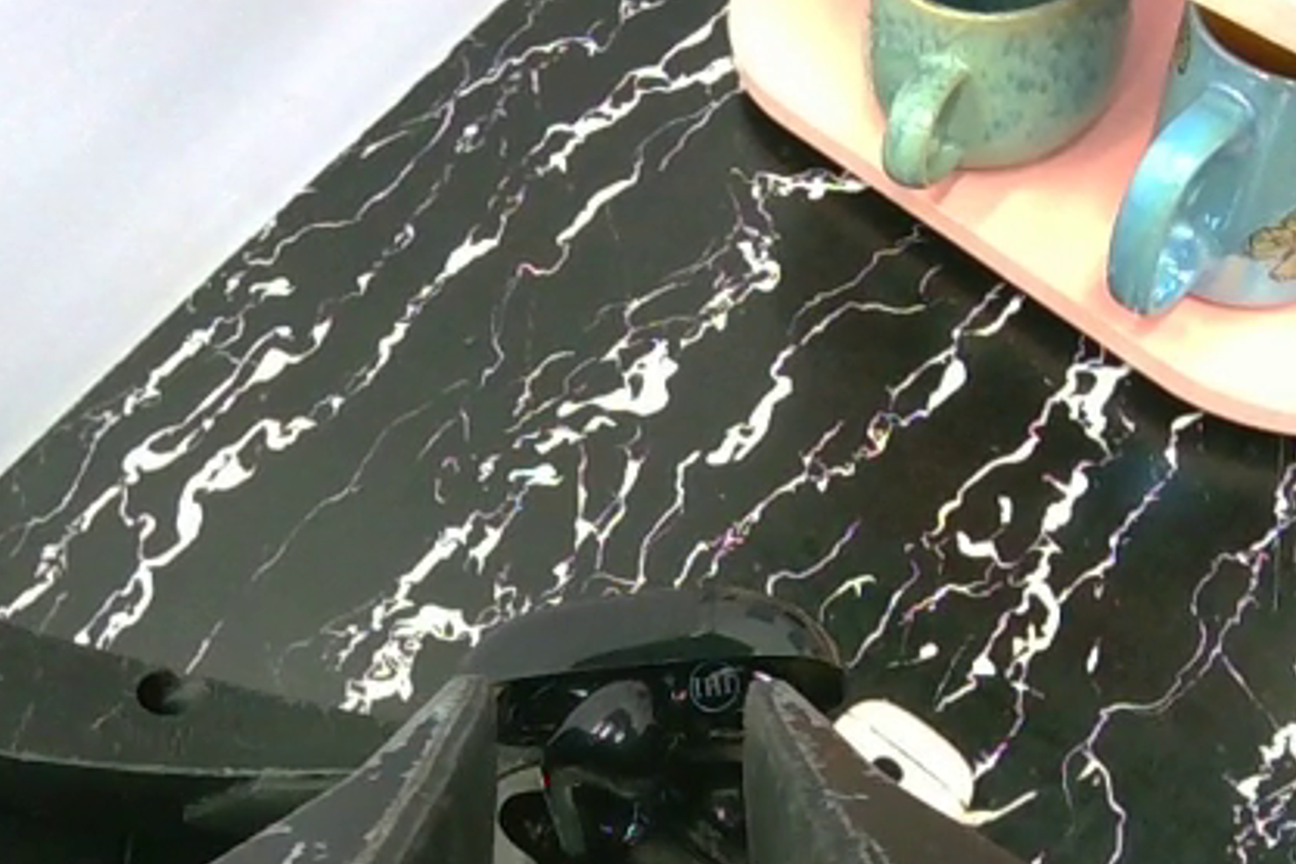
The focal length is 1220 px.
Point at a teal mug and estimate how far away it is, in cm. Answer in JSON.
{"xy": [996, 17], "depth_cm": 44.6}
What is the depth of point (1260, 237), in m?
0.427
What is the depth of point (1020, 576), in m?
0.468
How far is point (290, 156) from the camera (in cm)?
65.2
